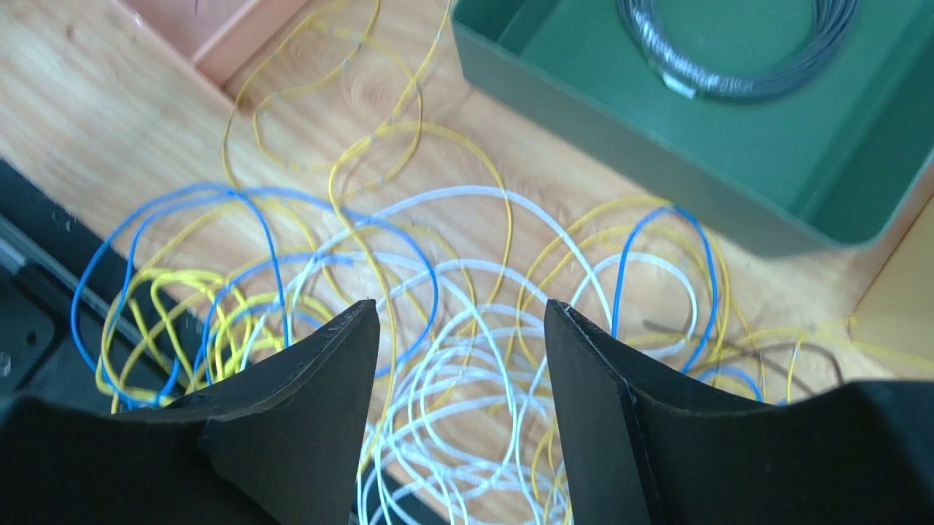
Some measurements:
Which image half, right or left, should the arm drop a lid in so it shares a side with the part of the green tray at (x=792, y=168)? right
Would the grey coil at (x=718, y=84) be left of centre in a horizontally flipped copy of this image? yes
